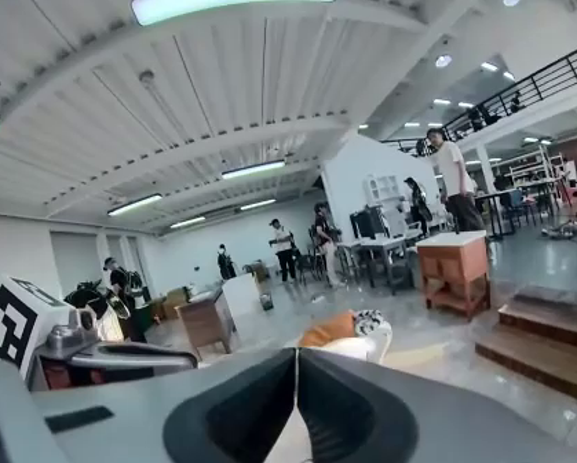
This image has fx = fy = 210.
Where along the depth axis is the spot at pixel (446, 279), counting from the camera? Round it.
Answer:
Its depth is about 1.7 m.
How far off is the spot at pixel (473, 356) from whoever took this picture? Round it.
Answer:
Around 1.1 m.
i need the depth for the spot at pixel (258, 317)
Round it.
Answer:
It's 3.5 m away.
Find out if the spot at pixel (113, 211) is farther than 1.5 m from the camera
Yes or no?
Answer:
Yes.
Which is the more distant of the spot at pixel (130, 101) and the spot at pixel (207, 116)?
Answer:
I think the spot at pixel (207, 116).
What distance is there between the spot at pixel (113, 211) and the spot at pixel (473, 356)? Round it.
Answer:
Around 5.5 m.
